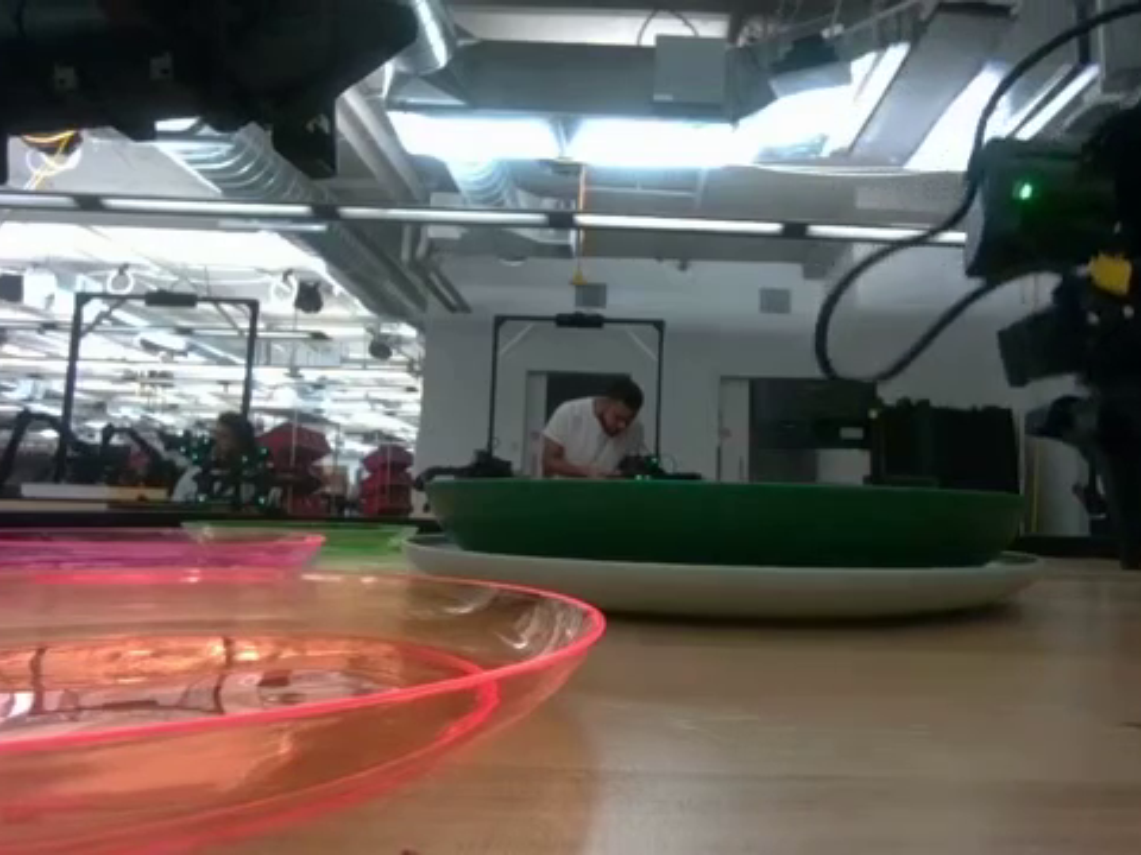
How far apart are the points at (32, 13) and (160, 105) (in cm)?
5.5
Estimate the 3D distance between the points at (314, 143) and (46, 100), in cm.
12.4
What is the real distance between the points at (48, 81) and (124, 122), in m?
0.030
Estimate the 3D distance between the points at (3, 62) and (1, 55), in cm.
0.3
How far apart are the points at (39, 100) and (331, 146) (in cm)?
13.2
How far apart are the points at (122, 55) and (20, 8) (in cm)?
4.6
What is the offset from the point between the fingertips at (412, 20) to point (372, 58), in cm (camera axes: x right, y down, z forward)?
-1.9, 1.5, 0.3
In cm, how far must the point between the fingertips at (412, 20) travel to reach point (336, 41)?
3.5
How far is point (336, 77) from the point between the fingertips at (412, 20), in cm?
4.3
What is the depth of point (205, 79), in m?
0.352
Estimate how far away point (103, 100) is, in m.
0.337
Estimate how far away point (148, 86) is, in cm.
33.2
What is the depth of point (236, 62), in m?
0.314
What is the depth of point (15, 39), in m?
0.322
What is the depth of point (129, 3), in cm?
26.8
